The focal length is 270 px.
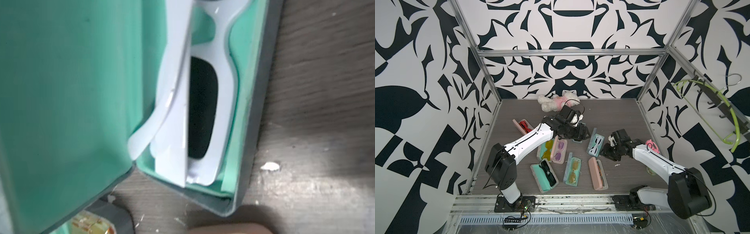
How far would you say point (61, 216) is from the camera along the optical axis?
0.128 metres

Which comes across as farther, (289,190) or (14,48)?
(289,190)

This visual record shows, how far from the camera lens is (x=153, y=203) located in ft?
0.670

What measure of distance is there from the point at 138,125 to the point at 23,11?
0.214 feet

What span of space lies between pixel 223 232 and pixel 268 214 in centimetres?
2.7

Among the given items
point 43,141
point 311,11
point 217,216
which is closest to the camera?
point 311,11

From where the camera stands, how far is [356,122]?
100mm

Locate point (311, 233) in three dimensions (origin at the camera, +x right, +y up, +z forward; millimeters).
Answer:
(64, -56, 128)

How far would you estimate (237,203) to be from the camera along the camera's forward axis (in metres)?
0.138

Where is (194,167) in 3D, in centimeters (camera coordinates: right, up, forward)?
(0.5, -2.5, 14.8)

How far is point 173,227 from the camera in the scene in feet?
0.650

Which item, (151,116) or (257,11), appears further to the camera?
(151,116)

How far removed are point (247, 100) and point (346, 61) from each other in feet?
0.142

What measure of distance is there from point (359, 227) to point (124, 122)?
126 millimetres

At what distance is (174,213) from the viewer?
192 mm

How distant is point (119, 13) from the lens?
0.130 metres

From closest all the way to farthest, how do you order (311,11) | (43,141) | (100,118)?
(311,11)
(43,141)
(100,118)

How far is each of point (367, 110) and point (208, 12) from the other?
0.258 ft

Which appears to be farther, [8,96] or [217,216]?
[217,216]

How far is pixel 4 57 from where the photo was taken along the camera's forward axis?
0.102 meters

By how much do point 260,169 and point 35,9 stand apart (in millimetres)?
112

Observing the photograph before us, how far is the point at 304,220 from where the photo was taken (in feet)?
0.421

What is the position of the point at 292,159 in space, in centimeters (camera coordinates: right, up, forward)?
(5.1, -2.0, 12.4)
